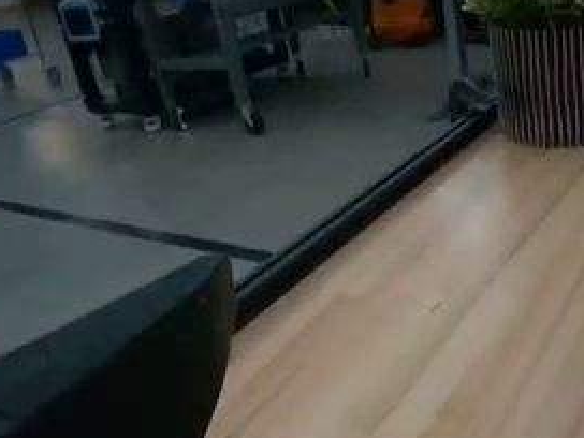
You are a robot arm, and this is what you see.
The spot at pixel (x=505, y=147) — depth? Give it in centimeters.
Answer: 64.5 centimeters
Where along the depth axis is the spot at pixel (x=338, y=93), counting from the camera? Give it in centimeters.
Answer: 421.0 centimeters
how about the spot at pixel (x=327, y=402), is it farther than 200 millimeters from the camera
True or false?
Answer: true
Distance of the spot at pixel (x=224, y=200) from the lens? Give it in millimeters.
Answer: 2986 millimeters
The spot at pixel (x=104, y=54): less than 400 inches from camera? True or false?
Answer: true
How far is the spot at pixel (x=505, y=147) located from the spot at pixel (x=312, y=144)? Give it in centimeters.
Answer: 279.4 centimeters
